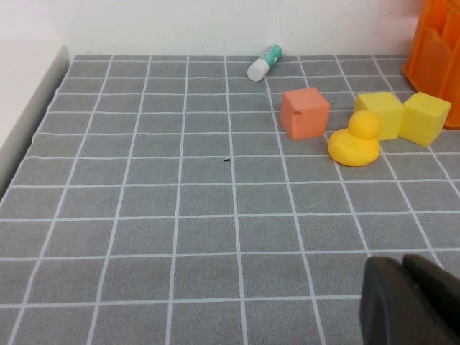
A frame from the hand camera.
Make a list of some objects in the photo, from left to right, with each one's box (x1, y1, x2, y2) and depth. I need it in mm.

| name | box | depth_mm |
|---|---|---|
| white and teal tube | [247, 43, 284, 81] | 582 |
| orange cube | [281, 88, 330, 140] | 451 |
| yellow rubber duck | [328, 110, 382, 167] | 423 |
| yellow cube | [354, 92, 404, 140] | 449 |
| yellow cube | [400, 93, 451, 147] | 440 |
| orange plastic container | [403, 0, 460, 129] | 519 |

